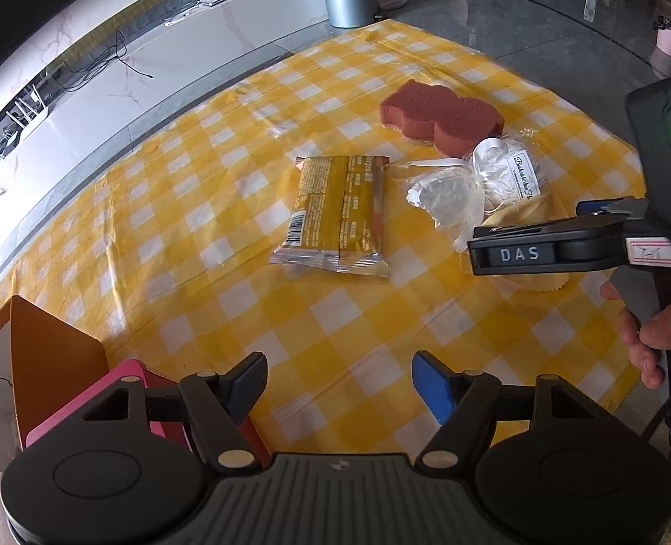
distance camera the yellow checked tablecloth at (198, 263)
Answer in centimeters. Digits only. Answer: 30.0
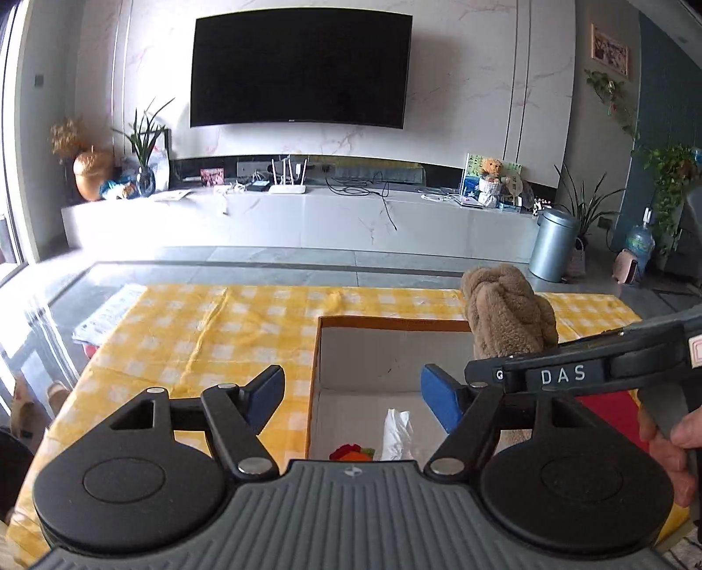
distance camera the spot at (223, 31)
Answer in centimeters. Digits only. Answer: 123.7
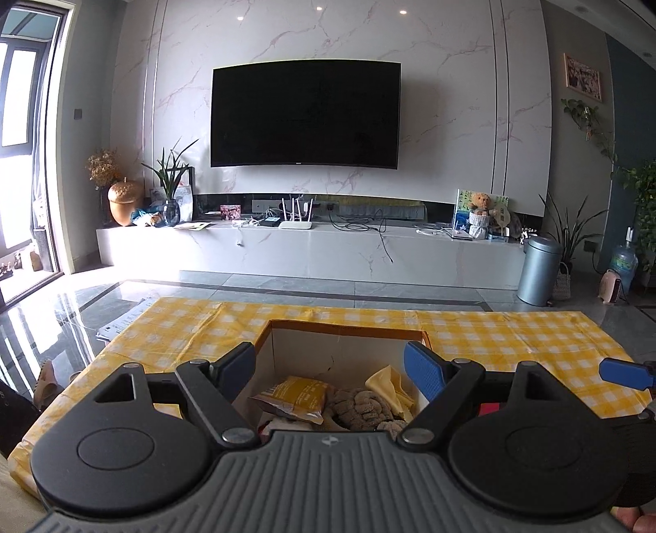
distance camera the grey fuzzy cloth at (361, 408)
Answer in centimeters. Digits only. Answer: 32.3
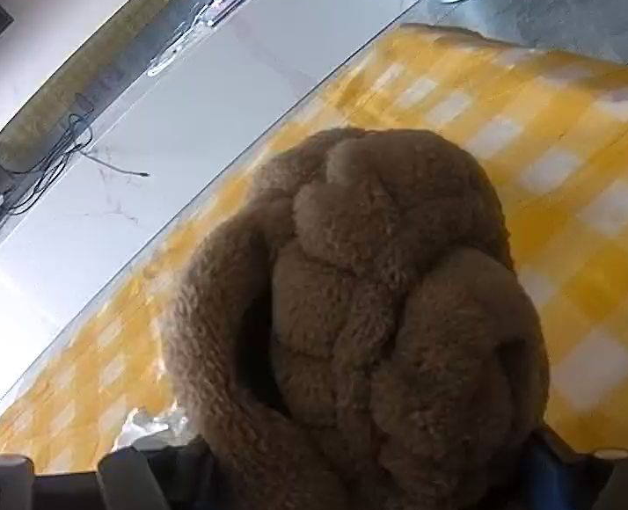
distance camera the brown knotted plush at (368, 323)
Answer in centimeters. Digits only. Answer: 10.2
